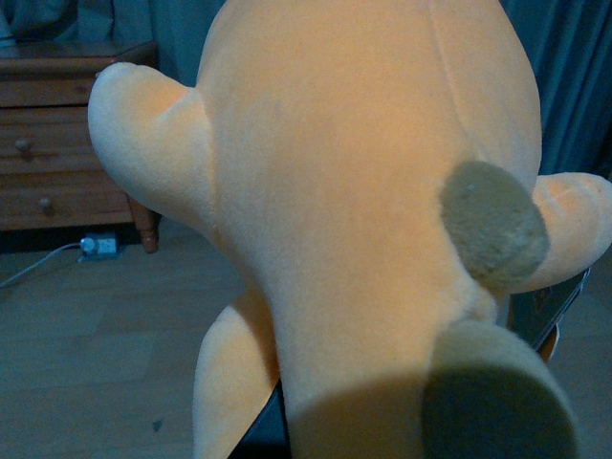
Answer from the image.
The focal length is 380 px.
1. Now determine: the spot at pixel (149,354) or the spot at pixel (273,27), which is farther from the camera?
The spot at pixel (149,354)
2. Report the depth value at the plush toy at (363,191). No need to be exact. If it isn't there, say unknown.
65 mm
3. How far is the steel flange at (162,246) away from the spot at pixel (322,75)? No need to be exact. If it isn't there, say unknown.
unknown
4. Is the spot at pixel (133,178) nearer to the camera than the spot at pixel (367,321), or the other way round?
The spot at pixel (367,321)
